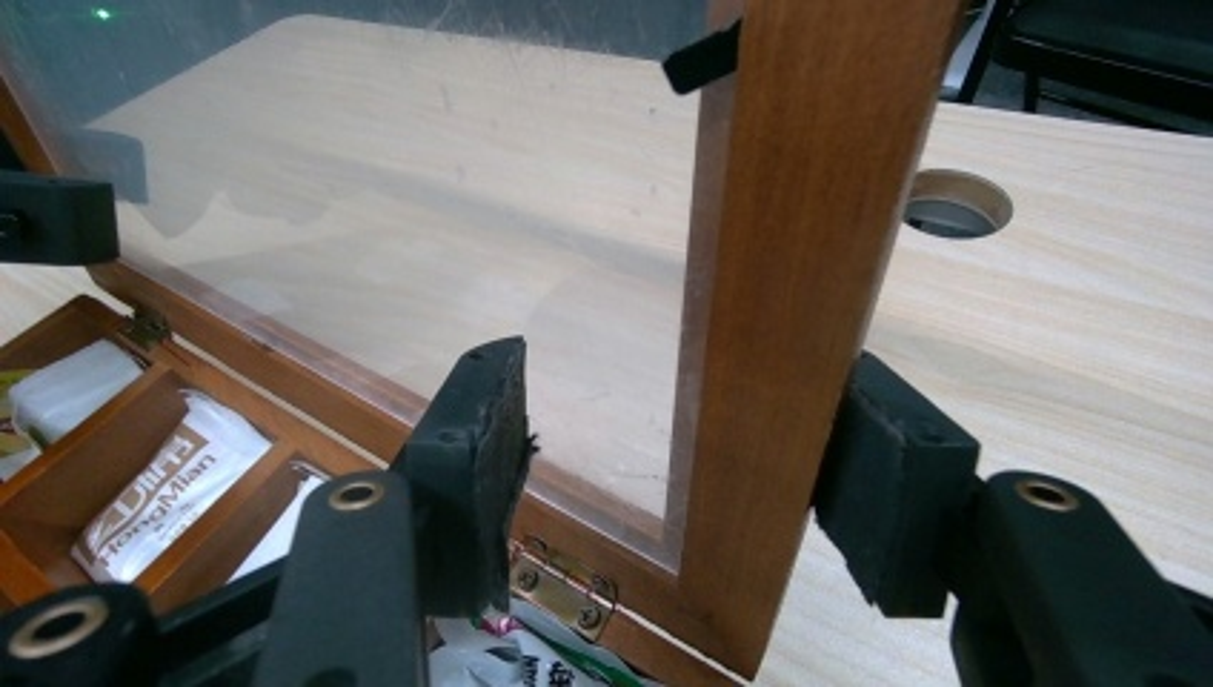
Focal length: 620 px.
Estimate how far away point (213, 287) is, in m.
0.19
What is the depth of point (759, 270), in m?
0.07
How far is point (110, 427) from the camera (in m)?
0.18
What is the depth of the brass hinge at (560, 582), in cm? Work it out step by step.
Real size ≈ 1.2 cm
Edge pixels: (546, 608), (574, 559)
Apparent size = √((574 - 546)² + (608 - 559)²) = 56 px
Distance from the camera = focal length · real size / apparent size = 620 · 1.2 / 56 = 13.3 cm
